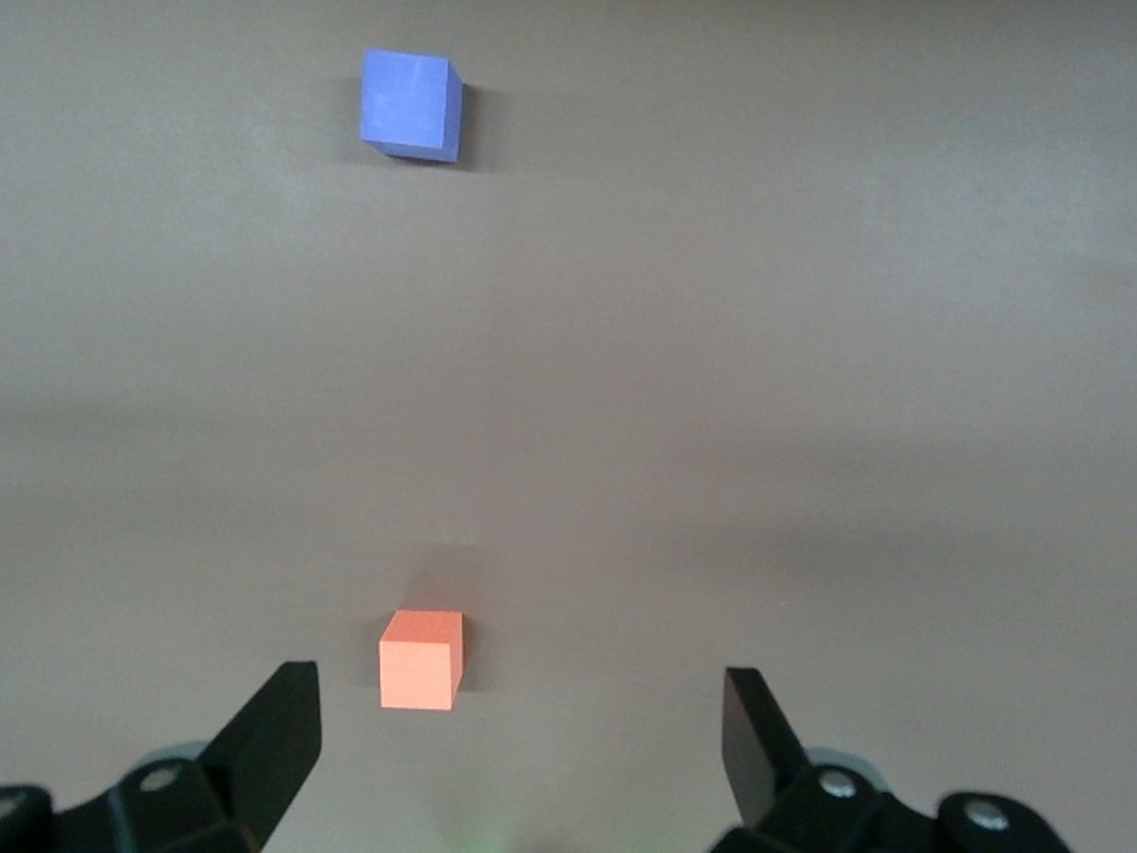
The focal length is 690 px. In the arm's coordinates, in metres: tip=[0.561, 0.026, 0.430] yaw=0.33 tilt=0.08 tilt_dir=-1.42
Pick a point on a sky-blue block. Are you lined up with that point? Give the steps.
Sky-blue block: at (413, 93)
Going straight down, the gripper lands at: (561, 403)
Error right in the image ≈ -0.099 m
Error up in the image ≈ 0.233 m
Image right, in the arm's axes = (cos(yaw), sin(yaw)) = (cos(0.33), sin(0.33)) = (0.946, 0.324)
Image up, in the arm's axes = (-sin(yaw), cos(yaw)) = (-0.324, 0.946)
Move = error right × image right + error up × image up = -0.099 × (0.946, 0.324) + 0.233 × (-0.324, 0.946) = (-0.169, 0.188) m
Target = tip + move = (0.561, 0.026) + (-0.169, 0.188) = (0.392, 0.214) m
Distance to move = √((-0.169)² + 0.188²) = 0.253 m
Lined up (within 0.02 m)? 0.253 ≥ 0.02, so no
